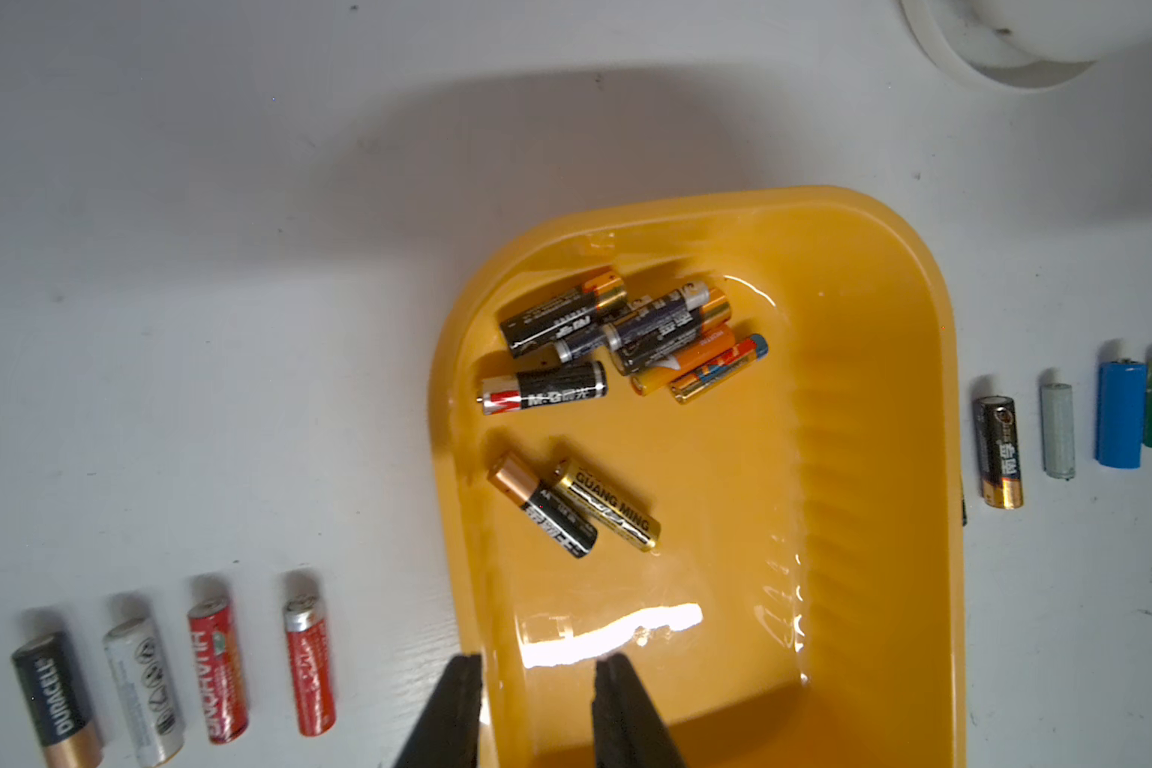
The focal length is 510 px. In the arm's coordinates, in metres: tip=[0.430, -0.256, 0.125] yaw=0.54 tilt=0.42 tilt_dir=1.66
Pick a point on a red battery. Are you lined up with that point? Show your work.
Red battery: pixel (211, 615)
Where the gripper would land: (490, 499)
Offset right in the image ~ -0.100 m
Offset up in the image ~ -0.033 m
Image right, in the arm's axes = (cos(yaw), sin(yaw)) = (cos(0.54), sin(0.54)) = (0.858, 0.514)
Image up, in the arm's axes = (-sin(yaw), cos(yaw)) = (-0.514, 0.858)
Move = offset right * image right + offset up * image up = -0.100 * (0.858, 0.514) + (-0.033) * (-0.514, 0.858) = (-0.069, -0.080) m
Target = tip + move = (0.430, -0.256) + (-0.069, -0.080) = (0.361, -0.336) m
Length of the move = sqrt((-0.069)**2 + (-0.080)**2) = 0.106 m
Lined up (within 0.02 m)? 0.106 >= 0.02, so no
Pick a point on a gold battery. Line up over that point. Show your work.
Gold battery: pixel (581, 487)
Where the gripper would land: (490, 499)
Offset right in the image ~ 0.034 m
Offset up in the image ~ 0.006 m
Image right, in the arm's axes = (cos(yaw), sin(yaw)) = (cos(0.54), sin(0.54)) = (0.858, 0.514)
Image up, in the arm's axes = (-sin(yaw), cos(yaw)) = (-0.514, 0.858)
Move = offset right * image right + offset up * image up = 0.034 * (0.858, 0.514) + 0.006 * (-0.514, 0.858) = (0.026, 0.023) m
Target = tip + move = (0.430, -0.256) + (0.026, 0.023) = (0.456, -0.233) m
Length of the move = sqrt(0.026**2 + 0.023**2) = 0.035 m
Lined up already (within 0.02 m)? 0.035 >= 0.02, so no
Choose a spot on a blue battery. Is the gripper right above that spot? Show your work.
Blue battery: pixel (1121, 374)
Where the gripper would land: (490, 499)
Offset right in the image ~ 0.303 m
Offset up in the image ~ 0.044 m
Image right, in the arm's axes = (cos(yaw), sin(yaw)) = (cos(0.54), sin(0.54)) = (0.858, 0.514)
Image up, in the arm's axes = (-sin(yaw), cos(yaw)) = (-0.514, 0.858)
Move = offset right * image right + offset up * image up = 0.303 * (0.858, 0.514) + 0.044 * (-0.514, 0.858) = (0.237, 0.193) m
Target = tip + move = (0.430, -0.256) + (0.237, 0.193) = (0.667, -0.063) m
Length of the move = sqrt(0.237**2 + 0.193**2) = 0.306 m
Lined up (within 0.02 m)? 0.306 >= 0.02, so no
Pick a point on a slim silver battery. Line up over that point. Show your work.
Slim silver battery: pixel (131, 643)
Where the gripper would land: (490, 499)
Offset right in the image ~ -0.126 m
Offset up in the image ~ -0.040 m
Image right, in the arm's axes = (cos(yaw), sin(yaw)) = (cos(0.54), sin(0.54)) = (0.858, 0.514)
Image up, in the arm's axes = (-sin(yaw), cos(yaw)) = (-0.514, 0.858)
Move = offset right * image right + offset up * image up = -0.126 * (0.858, 0.514) + (-0.040) * (-0.514, 0.858) = (-0.088, -0.099) m
Target = tip + move = (0.430, -0.256) + (-0.088, -0.099) = (0.342, -0.355) m
Length of the move = sqrt((-0.088)**2 + (-0.099)**2) = 0.132 m
Lined up already (within 0.02 m)? 0.132 >= 0.02, so no
